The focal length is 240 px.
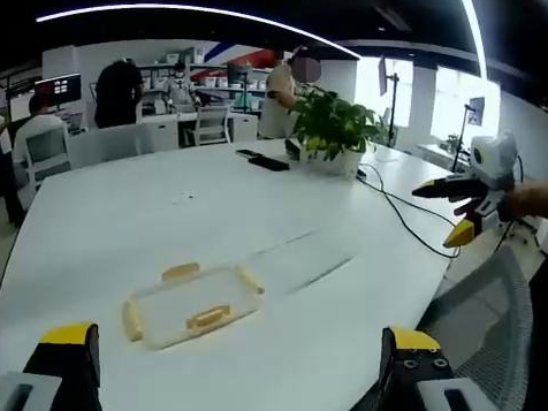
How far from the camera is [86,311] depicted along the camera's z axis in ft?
0.819

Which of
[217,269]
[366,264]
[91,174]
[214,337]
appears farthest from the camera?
[91,174]

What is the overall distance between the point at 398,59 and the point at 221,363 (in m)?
6.891

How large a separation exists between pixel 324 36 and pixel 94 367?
705.8 centimetres

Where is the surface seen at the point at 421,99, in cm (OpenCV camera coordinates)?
(359.4, -251.4, 463.2)

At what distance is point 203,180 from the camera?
2.511 feet

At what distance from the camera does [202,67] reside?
17.224 ft

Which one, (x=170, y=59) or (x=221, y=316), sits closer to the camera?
(x=221, y=316)

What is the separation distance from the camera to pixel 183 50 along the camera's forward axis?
494.5cm

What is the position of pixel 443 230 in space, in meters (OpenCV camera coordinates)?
(0.519, 0.067, 0.606)

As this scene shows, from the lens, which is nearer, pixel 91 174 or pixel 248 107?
pixel 91 174

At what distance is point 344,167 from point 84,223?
87.6cm

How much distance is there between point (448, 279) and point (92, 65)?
20.475ft

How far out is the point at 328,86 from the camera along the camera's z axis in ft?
21.331

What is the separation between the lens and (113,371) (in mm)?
185

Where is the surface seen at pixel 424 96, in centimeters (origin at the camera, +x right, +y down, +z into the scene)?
(364.6, -259.1, 456.7)

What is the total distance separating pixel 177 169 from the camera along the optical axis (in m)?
0.850

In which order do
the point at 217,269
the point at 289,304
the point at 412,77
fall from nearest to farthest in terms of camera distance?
1. the point at 289,304
2. the point at 217,269
3. the point at 412,77

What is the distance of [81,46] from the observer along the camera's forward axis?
3.169 meters

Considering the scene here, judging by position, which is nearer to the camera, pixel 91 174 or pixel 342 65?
pixel 91 174

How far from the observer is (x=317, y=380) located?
22.5cm

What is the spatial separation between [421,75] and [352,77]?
198.6cm

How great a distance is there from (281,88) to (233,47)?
515.6 cm
